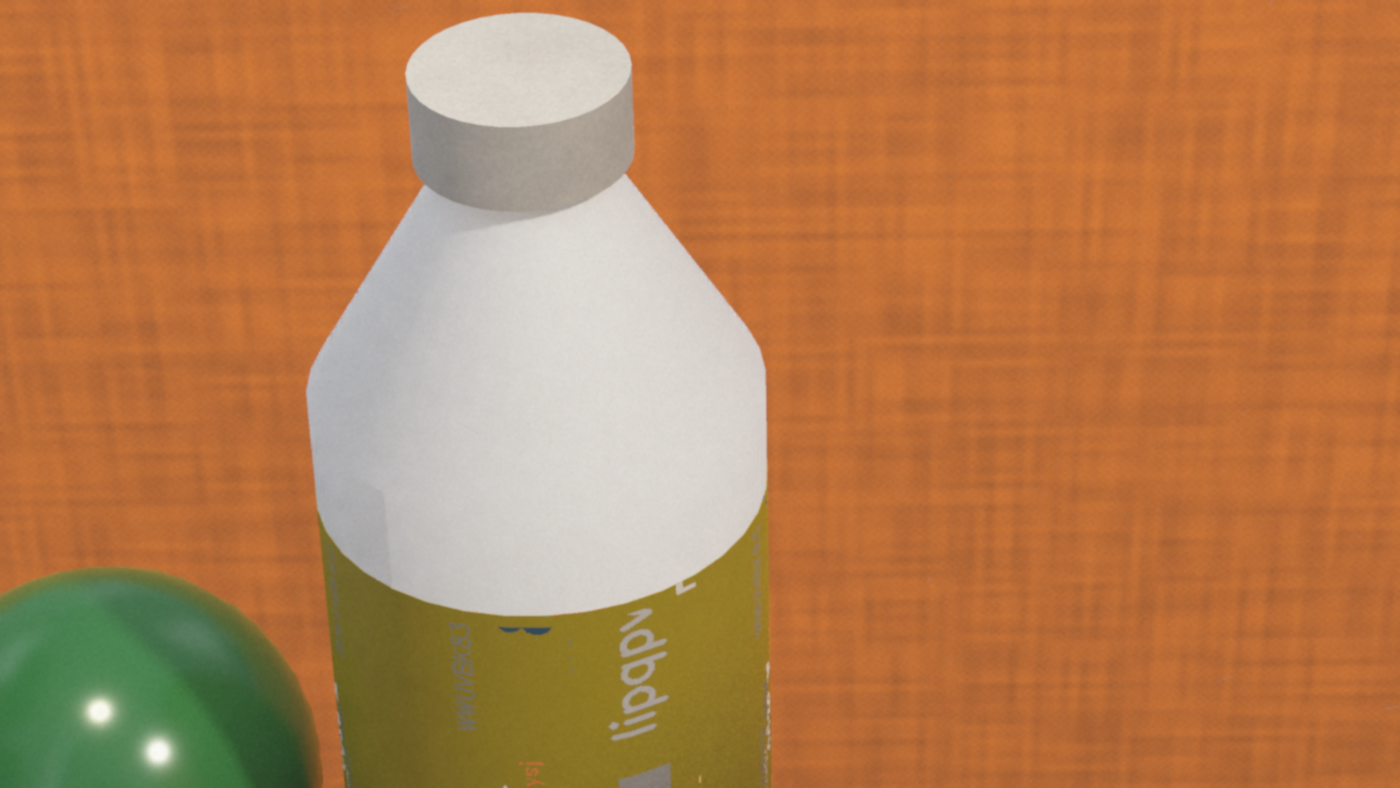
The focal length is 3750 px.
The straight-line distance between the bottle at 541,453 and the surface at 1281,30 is 39.7 centimeters.
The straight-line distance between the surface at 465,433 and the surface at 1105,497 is 45.1 centimeters.
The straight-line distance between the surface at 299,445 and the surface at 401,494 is 42.4 centimeters.
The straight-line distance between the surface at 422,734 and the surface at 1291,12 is 39.1 centimeters.
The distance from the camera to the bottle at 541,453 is 50.0 centimeters.
